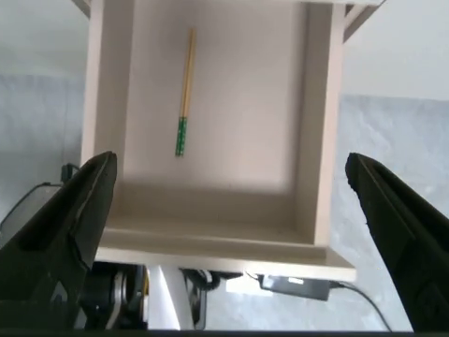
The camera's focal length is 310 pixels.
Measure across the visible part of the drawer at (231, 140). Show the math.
Actual size ≈ 36.6 cm
Endpoints: (82, 140), (335, 140)
Size in pixels = 335 - 82 = 253 px
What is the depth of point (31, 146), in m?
0.935
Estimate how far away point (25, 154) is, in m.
0.938
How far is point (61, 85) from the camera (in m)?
0.927
